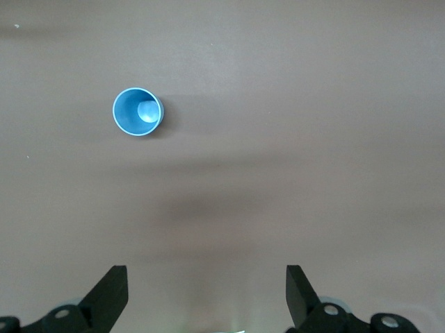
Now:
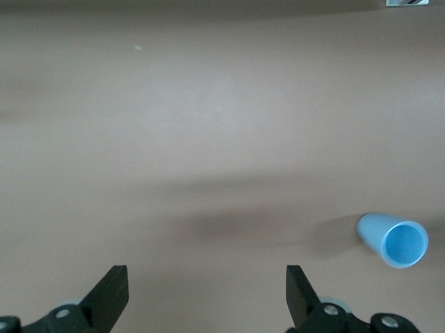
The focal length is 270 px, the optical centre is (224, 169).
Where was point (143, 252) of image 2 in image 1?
[188, 171]
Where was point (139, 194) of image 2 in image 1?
[186, 114]
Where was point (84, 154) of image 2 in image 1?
[132, 73]
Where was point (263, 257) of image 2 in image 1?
[298, 176]
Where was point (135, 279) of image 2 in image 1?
[180, 197]
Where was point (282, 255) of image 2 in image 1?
[316, 175]
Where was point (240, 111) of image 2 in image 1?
[285, 31]
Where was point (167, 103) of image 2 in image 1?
[215, 21]
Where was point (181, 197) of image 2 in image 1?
[226, 117]
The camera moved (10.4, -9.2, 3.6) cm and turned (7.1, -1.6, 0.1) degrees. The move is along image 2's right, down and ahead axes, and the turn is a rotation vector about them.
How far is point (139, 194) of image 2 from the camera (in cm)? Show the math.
Match in image 1: (186, 114)
Lens distortion: small
With the camera's turn undone = (186, 114) rotated by (-7.1, 1.6, -0.1) degrees = (194, 148)
Parallax in x = 194 - 139 = 55 px
Pixels from centre = 194 - 224 = -30 px
Depth = (focal length · move right - pixels from centre · move ahead) / parallax = (270 · 10.4 - (-30) · 3.6) / 55 = (2808 - (-108)) / 55 = 2916 / 55 = 53.0 cm
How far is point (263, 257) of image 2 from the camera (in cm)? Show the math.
Match in image 1: (298, 176)
Lens distortion: small
With the camera's turn undone = (298, 176) rotated by (-7.1, 1.6, -0.1) degrees = (307, 210)
Parallax in y = 210 - 257 = -47 px
Pixels from centre = 210 - 169 = 41 px
Depth = (focal length · move down - pixels from centre · move ahead) / parallax = (270 · (-9.2) - 41 · 3.6) / (-47) = (-2484 - 147.6) / (-47) = -2631.6 / (-47) = 56.0 cm
